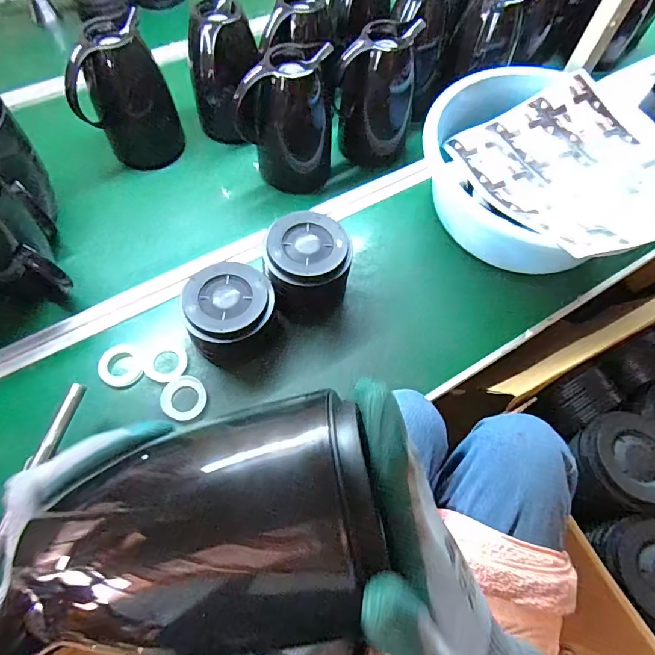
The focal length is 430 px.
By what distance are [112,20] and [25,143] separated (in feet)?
0.78

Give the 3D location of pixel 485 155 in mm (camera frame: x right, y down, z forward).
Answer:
(263, -287, 710)

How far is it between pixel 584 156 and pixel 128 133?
0.75 metres

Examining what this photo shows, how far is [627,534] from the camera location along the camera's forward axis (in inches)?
20.21

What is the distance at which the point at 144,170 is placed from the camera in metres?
0.77

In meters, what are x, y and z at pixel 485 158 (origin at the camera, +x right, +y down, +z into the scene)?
(0.262, -0.280, 0.707)

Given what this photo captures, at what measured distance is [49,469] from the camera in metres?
0.26

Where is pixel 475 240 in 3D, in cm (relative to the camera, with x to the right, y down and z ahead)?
(23.1, -13.5, 66.5)

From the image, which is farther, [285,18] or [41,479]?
[285,18]

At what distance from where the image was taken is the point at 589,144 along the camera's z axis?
68.6 cm

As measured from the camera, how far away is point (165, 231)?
2.374 ft

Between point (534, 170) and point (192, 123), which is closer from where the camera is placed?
point (534, 170)

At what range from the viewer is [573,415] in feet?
1.91

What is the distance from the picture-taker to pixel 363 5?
0.76 meters

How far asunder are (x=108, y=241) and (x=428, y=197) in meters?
0.55

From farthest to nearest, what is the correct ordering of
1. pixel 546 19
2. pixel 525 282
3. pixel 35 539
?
pixel 546 19 > pixel 525 282 > pixel 35 539

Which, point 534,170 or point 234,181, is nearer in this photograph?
point 534,170

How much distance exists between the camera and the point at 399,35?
2.169 ft

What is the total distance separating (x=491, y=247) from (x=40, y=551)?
24.61 inches

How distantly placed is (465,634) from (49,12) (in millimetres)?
1317

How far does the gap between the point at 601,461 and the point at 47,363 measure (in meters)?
0.76

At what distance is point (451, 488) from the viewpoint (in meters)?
0.47

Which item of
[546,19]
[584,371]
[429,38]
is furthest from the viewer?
[546,19]
